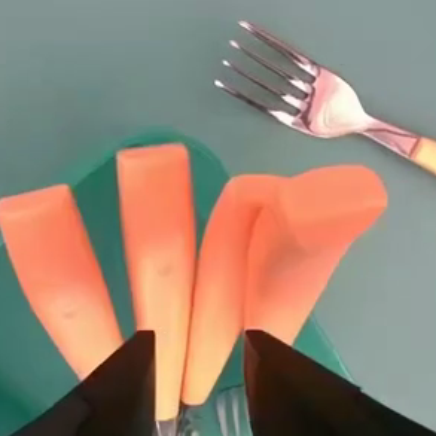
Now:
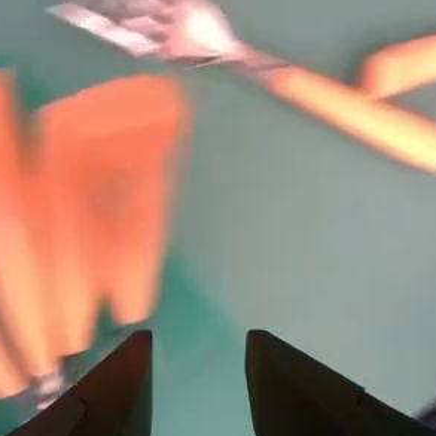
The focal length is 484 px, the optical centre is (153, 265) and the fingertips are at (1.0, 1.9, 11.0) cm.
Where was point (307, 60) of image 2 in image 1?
out of view
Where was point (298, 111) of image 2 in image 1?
[432, 183]
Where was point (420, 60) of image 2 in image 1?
out of view
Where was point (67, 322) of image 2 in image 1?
[200, 371]
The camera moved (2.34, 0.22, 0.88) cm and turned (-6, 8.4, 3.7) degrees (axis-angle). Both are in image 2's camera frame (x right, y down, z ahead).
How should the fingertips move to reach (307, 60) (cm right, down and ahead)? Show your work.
Same point in image 1: out of view, so can't triangulate
Estimated depth ≈ 20.5 cm
Right of the camera = (x − centre x) × depth ÷ focal length = (307 − 153) × 20.5 ÷ 484 = 6.5 cm
Down from the camera = (y − centre y) × depth ÷ focal length = (60 − 265) × 20.5 ÷ 484 = -8.7 cm
Offset = (right, down, depth) − fingertips = (6.5, -8.7, 20.5) − (1.0, 1.9, 11.0) = (5.5, -10.6, 9.5) cm
Between the fingers? no
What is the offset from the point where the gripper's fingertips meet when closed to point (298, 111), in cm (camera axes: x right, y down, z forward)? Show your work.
Same point in image 1: (432, 183)
Lens distortion: small
With the camera's turn undone = (432, 183) rotated by (6, -8.4, -3.7) degrees = (343, 122)
Disparity in x = 343 − 298 = 45 px
Pixels from centre = 343 − 153 = 190 px
Depth = (focal length × move right − pixels from centre × move ahead) ÷ disparity = (484 × 2.34 − 190 × 0.88) ÷ 45 = (1132.56 − 167.2) ÷ 45 = 965.36 ÷ 45 = 21.5 cm
Right of the camera = (x − centre x) × depth ÷ focal length = (298 − 153) × 21.5 ÷ 484 = 6.4 cm
Down from the camera = (y − centre y) × depth ÷ focal length = (111 − 265) × 21.5 ÷ 484 = -6.8 cm
Offset = (right, down, depth) − fingertips = (6.4, -6.8, 21.5) − (1.0, 1.9, 11.0) = (5.4, -8.7, 10.5) cm
Between the fingers? no
